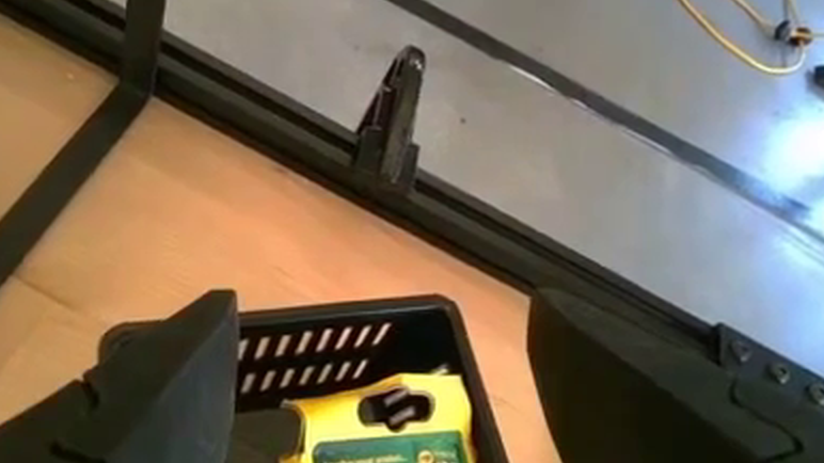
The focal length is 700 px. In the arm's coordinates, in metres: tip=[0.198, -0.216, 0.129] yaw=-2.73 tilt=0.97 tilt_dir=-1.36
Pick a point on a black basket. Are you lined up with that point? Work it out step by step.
Black basket: at (319, 348)
Spot straight below the gripper: (279, 446)
Error right in the image ~ 0.019 m
Error up in the image ~ 0.040 m
Image right, in the arm's axes = (cos(yaw), sin(yaw)) = (cos(-2.73), sin(-2.73)) = (-0.916, -0.400)
Image up, in the arm's axes = (-sin(yaw), cos(yaw)) = (0.400, -0.916)
Move = error right * image right + error up * image up = 0.019 * (-0.916, -0.400) + 0.040 * (0.400, -0.916) = (-0.001, -0.044) m
Target = tip + move = (0.198, -0.216) + (-0.001, -0.044) = (0.197, -0.260) m
Distance to move = sqrt((-0.001)**2 + (-0.044)**2) = 0.044 m
Lined up (within 0.02 m)? 0.044 >= 0.02, so no
